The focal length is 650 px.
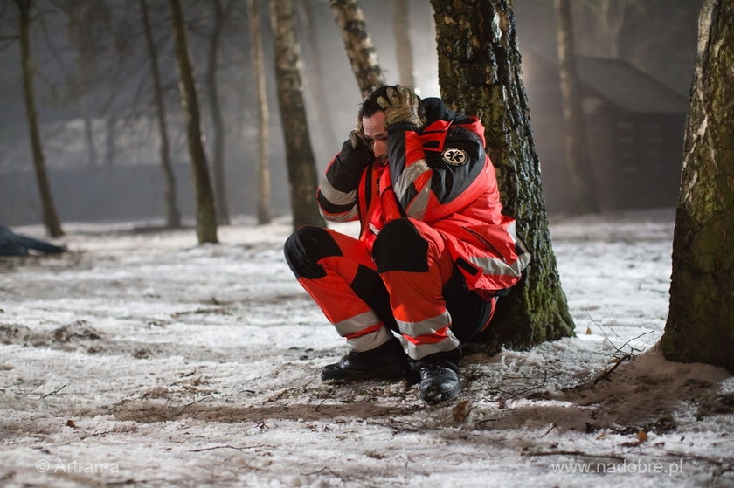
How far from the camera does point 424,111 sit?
116 inches

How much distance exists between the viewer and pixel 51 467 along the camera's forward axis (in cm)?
198

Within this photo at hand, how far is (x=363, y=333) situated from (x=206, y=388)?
2.77 feet

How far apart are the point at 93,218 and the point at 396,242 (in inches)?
1327

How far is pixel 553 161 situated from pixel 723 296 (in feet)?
67.8

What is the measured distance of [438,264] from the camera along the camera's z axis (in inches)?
105

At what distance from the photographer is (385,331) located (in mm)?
3057

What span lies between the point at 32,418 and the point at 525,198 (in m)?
2.42

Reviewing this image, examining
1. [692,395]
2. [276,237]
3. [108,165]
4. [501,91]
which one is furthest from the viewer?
[108,165]

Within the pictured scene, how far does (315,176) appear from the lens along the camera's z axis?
10578 mm

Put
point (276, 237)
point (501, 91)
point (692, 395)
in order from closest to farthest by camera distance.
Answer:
point (692, 395), point (501, 91), point (276, 237)

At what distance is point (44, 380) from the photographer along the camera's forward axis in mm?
3291

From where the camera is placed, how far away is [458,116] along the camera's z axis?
2.96 metres

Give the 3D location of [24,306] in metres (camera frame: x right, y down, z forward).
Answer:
(-2.78, 0.51, 5.27)

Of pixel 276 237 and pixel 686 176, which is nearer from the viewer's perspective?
pixel 686 176

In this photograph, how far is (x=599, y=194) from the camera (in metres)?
21.7

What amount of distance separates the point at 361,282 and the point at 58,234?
47.2 ft

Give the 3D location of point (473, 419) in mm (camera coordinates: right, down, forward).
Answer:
(398, 658, 2436)

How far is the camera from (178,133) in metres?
33.6

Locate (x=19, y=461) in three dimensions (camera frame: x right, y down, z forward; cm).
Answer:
(-108, 67, 202)

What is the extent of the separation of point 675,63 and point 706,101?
120 feet

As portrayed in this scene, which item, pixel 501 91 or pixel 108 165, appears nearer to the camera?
pixel 501 91

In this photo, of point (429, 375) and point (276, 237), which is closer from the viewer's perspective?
point (429, 375)
